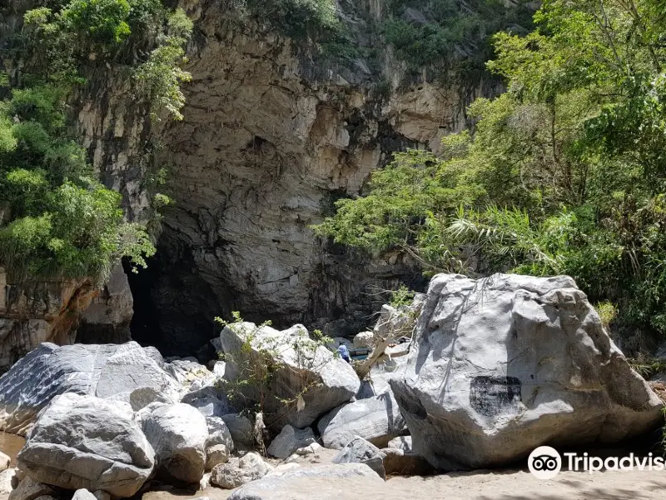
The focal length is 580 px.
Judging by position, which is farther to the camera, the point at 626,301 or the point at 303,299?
the point at 303,299

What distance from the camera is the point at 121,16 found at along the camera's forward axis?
48.3 ft

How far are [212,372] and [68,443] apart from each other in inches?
341

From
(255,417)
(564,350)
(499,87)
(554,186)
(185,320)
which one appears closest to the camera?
(564,350)

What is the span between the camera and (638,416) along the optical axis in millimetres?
5742

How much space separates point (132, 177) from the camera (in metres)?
16.6

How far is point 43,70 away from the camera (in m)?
15.0

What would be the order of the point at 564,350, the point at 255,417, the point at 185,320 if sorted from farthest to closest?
1. the point at 185,320
2. the point at 255,417
3. the point at 564,350

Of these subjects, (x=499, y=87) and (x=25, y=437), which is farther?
(x=499, y=87)

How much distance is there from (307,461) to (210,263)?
50.6 feet

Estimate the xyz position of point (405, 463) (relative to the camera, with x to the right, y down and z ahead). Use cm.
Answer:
(79, 235, 633)

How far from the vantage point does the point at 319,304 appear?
882 inches

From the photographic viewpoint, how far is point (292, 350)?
913cm

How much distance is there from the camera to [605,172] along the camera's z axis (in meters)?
10.3

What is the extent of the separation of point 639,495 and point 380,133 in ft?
58.7

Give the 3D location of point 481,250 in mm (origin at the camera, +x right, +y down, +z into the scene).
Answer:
(2922, 8, 11291)

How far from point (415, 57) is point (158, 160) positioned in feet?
32.1

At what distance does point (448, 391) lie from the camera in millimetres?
5724

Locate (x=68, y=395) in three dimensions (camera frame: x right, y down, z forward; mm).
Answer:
(-2957, 1626, 6488)

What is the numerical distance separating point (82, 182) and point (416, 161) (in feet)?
27.1

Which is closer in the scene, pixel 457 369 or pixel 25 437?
pixel 457 369

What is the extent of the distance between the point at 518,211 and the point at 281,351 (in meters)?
4.50

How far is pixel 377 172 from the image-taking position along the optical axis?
1529 cm
